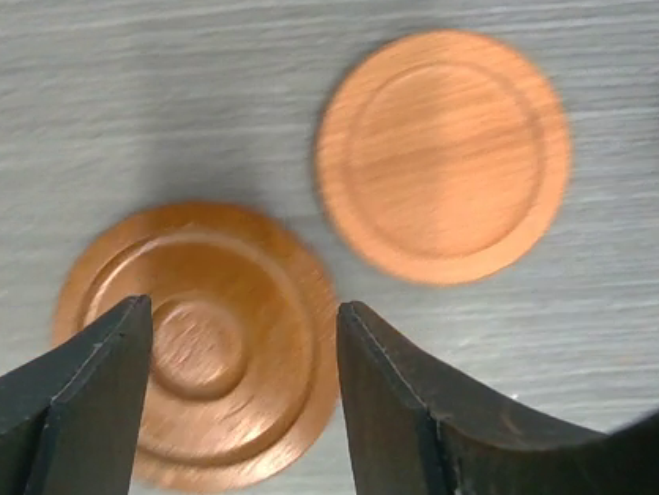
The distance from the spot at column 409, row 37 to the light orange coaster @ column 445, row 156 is 44 mm.
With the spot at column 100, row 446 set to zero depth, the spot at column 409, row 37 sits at 124 mm.
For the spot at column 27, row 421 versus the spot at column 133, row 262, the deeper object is the spot at column 133, row 262.
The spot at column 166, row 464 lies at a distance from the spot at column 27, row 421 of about 172 mm.
